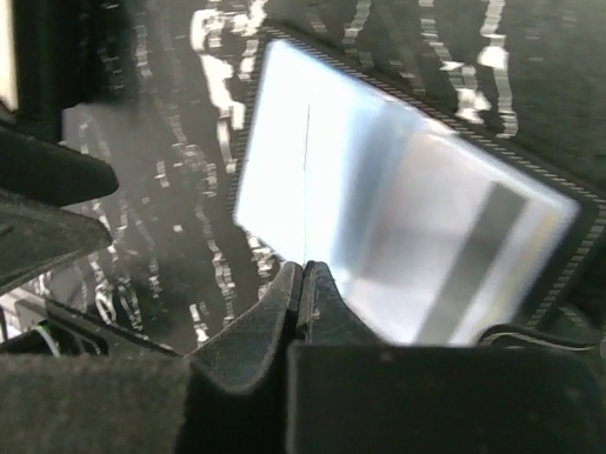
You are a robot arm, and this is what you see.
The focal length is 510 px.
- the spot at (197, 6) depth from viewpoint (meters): 0.25
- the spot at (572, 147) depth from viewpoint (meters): 0.15
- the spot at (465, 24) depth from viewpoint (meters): 0.16
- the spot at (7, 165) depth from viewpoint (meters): 0.23
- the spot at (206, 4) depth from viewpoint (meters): 0.24
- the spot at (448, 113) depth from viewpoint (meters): 0.18
